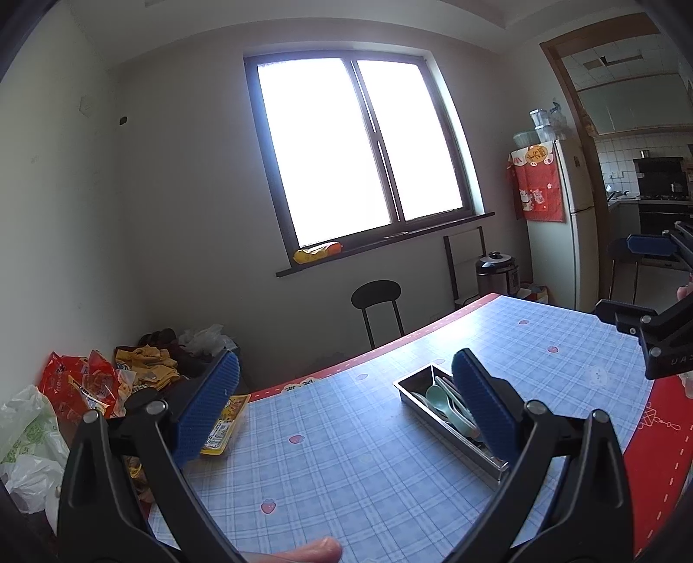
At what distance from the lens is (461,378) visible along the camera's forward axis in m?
0.099

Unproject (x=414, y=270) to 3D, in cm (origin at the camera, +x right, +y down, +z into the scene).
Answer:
(40.4, -4.5, 156.1)

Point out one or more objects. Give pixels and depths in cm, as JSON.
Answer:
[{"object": "tray", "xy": [407, 388], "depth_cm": 48.1}, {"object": "green spoon", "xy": [435, 396], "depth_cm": 42.5}]

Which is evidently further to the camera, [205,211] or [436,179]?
[436,179]

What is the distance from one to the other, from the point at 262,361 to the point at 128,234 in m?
0.995

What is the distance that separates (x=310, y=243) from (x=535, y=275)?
1724mm

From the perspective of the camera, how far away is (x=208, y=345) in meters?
0.997

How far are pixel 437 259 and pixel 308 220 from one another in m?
0.827

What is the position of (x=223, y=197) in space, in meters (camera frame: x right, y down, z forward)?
(-0.618, -0.406, 1.200)

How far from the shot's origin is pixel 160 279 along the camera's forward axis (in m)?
1.112

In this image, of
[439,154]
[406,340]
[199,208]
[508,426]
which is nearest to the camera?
[508,426]

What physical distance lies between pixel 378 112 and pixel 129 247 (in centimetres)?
172.0

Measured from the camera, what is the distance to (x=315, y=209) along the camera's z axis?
1.468m

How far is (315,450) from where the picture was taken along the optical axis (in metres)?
0.391

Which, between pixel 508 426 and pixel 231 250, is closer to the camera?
pixel 508 426

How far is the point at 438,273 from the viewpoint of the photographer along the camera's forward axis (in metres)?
1.624

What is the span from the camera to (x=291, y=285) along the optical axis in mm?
1336

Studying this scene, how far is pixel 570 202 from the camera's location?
4.112 ft
